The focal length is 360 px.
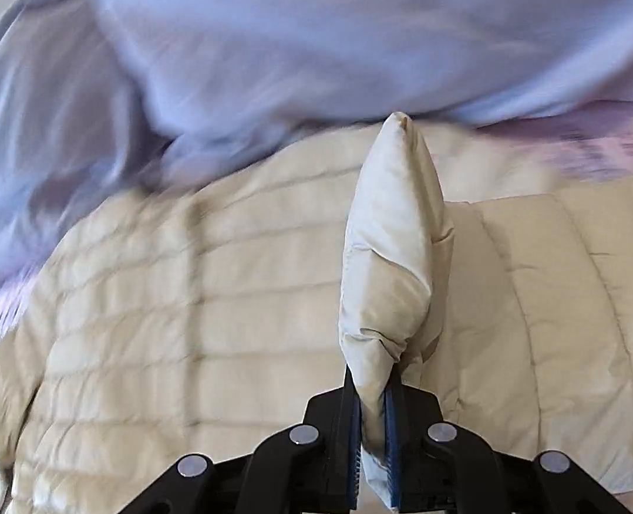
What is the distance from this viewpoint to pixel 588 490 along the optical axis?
46 millimetres

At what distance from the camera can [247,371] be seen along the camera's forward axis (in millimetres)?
223

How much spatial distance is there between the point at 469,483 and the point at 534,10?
271mm

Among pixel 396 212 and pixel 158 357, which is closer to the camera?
pixel 396 212

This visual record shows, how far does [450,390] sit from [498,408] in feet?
0.083

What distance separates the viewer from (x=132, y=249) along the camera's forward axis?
0.312 meters

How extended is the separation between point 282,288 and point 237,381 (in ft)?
0.231

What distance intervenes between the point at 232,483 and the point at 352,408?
0.039m

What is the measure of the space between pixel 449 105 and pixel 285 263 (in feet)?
0.559

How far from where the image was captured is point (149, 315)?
28.3cm

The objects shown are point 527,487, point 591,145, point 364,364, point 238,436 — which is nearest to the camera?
point 527,487

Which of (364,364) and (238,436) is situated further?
(238,436)

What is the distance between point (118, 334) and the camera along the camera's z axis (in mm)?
287

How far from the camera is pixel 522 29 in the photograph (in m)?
0.187

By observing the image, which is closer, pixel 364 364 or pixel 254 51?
pixel 364 364

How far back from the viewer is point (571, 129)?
10.41 inches

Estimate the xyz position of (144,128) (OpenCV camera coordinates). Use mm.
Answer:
(-166, -121, 301)

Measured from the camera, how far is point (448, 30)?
0.633ft

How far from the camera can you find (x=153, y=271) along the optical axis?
0.980 feet

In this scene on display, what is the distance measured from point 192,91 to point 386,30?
14.6cm

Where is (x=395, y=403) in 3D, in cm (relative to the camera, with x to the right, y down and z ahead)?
(2.1, 4.0, 9.0)

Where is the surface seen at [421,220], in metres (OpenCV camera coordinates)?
(0.035, -0.013, 0.118)

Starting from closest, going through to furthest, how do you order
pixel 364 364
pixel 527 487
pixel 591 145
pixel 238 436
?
pixel 527 487
pixel 364 364
pixel 238 436
pixel 591 145
